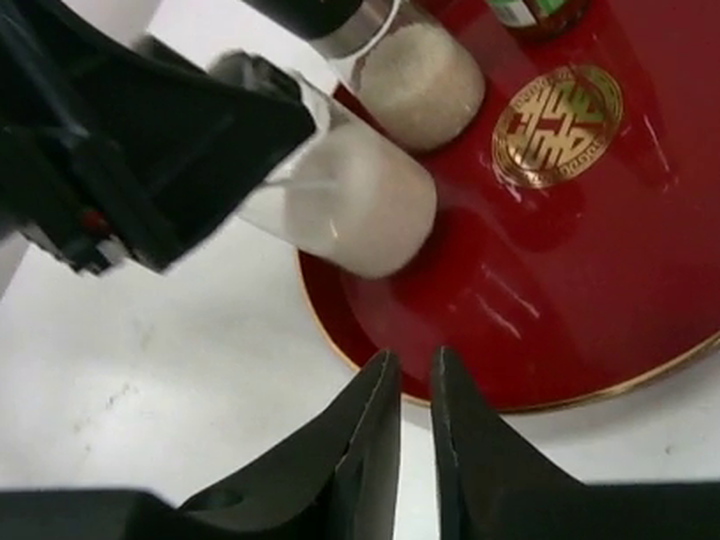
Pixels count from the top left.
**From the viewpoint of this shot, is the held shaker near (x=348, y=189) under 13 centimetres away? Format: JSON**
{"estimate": false}

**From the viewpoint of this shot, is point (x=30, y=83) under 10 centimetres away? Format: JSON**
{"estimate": false}

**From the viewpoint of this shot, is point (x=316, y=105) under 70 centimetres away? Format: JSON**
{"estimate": true}

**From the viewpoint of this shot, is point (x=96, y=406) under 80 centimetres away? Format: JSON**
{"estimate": true}

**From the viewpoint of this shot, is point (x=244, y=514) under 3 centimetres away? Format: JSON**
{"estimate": false}

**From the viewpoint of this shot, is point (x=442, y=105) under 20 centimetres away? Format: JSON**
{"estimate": false}

